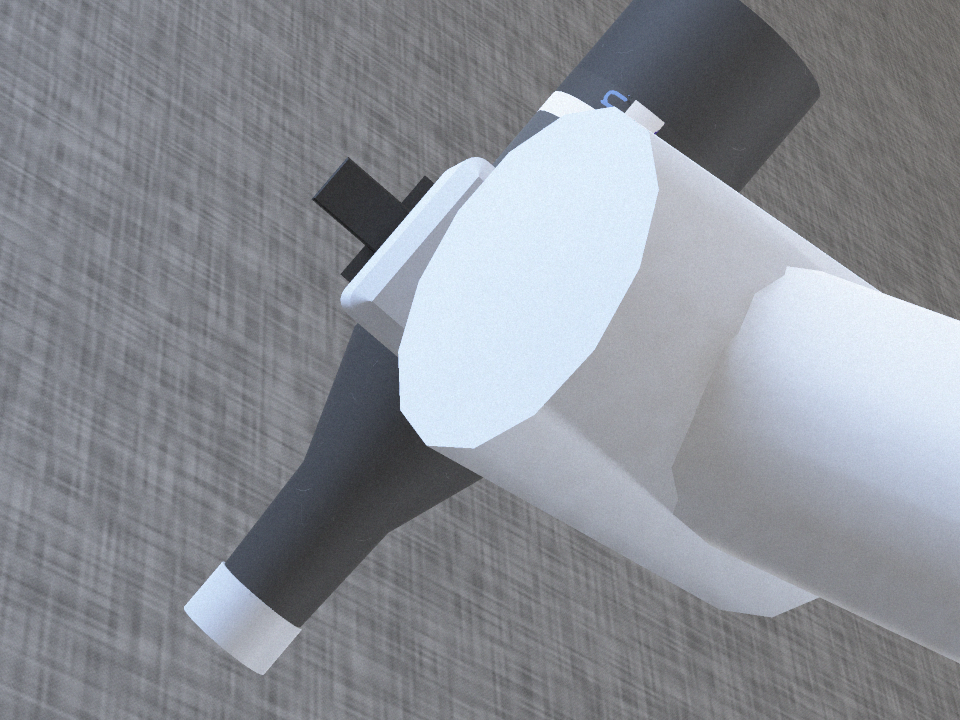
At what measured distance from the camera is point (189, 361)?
106.1cm

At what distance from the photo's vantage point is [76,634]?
90.0cm

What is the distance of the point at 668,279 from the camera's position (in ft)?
1.094

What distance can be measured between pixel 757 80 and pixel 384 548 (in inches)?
19.99

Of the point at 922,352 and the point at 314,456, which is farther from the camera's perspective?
the point at 314,456

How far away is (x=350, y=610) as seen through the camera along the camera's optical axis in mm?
1033

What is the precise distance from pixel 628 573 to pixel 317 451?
24.24 inches

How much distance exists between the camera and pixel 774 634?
4.245ft

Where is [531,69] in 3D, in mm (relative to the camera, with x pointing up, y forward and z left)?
(200, 1525, -36)

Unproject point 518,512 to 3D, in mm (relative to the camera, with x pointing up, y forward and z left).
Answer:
(-81, 1182, -21)

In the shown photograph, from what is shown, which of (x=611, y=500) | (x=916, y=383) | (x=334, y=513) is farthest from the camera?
(x=334, y=513)

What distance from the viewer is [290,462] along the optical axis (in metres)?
1.069

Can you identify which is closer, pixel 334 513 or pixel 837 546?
pixel 837 546

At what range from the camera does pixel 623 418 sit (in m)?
0.338

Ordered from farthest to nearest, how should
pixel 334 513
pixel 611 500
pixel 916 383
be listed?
pixel 334 513
pixel 611 500
pixel 916 383

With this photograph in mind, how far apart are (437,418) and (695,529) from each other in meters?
0.045

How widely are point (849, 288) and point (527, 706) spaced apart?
0.761 metres

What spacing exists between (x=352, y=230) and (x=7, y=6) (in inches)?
24.83

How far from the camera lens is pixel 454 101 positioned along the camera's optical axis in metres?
1.416

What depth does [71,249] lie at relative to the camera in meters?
1.049

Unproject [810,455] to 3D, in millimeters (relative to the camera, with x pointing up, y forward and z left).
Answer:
(-14, 326, -49)

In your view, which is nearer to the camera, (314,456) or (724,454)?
(724,454)
